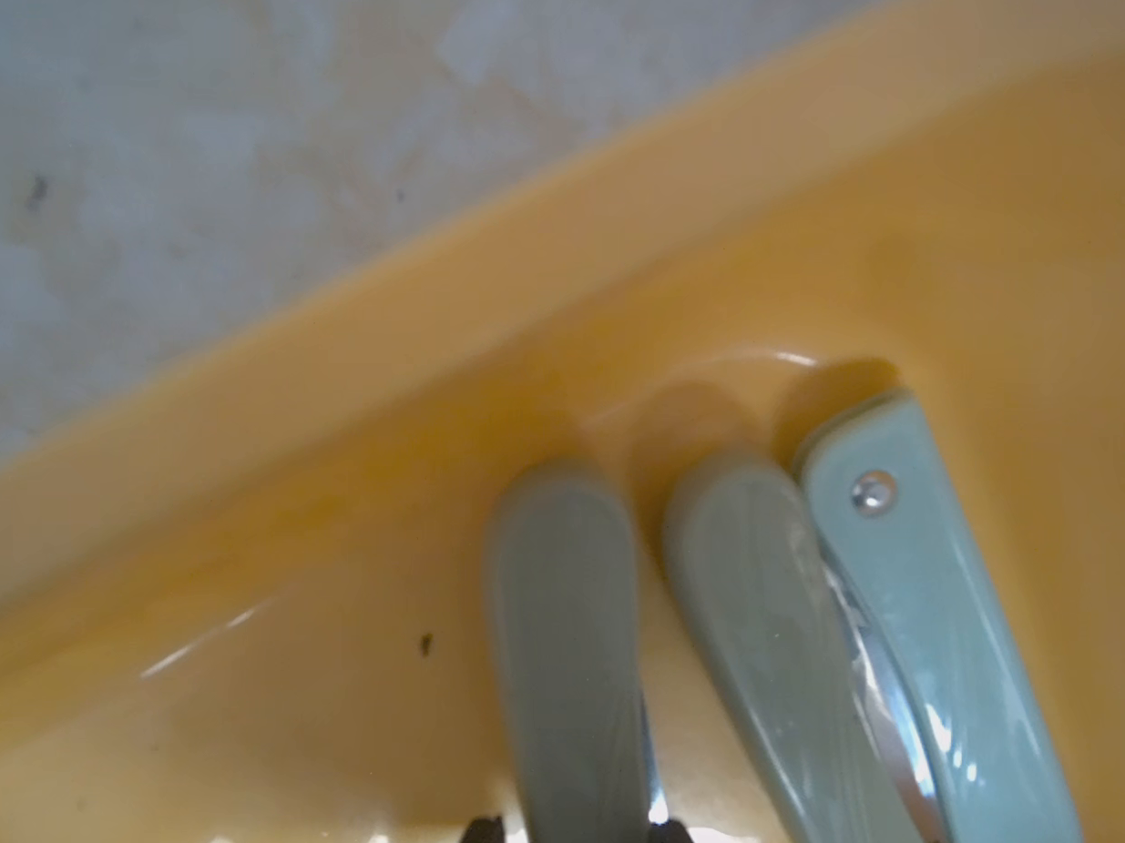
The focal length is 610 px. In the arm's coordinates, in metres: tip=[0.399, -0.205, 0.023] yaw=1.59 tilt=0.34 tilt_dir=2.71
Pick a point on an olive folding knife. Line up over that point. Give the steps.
Olive folding knife: at (791, 689)
Going straight down, the gripper lands at: (553, 827)
Gap right in the picture ≈ 0.037 m
Gap up in the picture ≈ 0.019 m
Picture right, in the arm's axes = (cos(yaw), sin(yaw)) = (cos(1.59), sin(1.59)) = (-0.019, 1.000)
Picture up, in the arm's axes = (-sin(yaw), cos(yaw)) = (-1.000, -0.019)
Move = gap right * picture right + gap up * picture up = 0.037 * (-0.019, 1.000) + 0.019 * (-1.000, -0.019) = (-0.020, 0.037) m
Goal = tip + move = (0.399, -0.205) + (-0.020, 0.037) = (0.379, -0.168) m
Distance to move = sqrt((-0.020)^2 + 0.037^2) = 0.042 m
Lined up before the move (within 0.02 m)? 0.042 >= 0.02, so no
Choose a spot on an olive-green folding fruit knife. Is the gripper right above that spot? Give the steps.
Olive-green folding fruit knife: at (571, 671)
Going straight down, the gripper lands at: (553, 827)
Gap right in the picture ≈ 0.001 m
Gap up in the picture ≈ 0.029 m
Picture right, in the arm's axes = (cos(yaw), sin(yaw)) = (cos(1.59), sin(1.59)) = (-0.019, 1.000)
Picture up, in the arm's axes = (-sin(yaw), cos(yaw)) = (-1.000, -0.019)
Move = gap right * picture right + gap up * picture up = 0.001 * (-0.019, 1.000) + 0.029 * (-1.000, -0.019) = (-0.029, 0.000) m
Goal = tip + move = (0.399, -0.205) + (-0.029, 0.000) = (0.370, -0.205) m
Distance to move = sqrt((-0.029)^2 + 0.000^2) = 0.029 m
Lined up (within 0.02 m)? 0.029 >= 0.02, so no
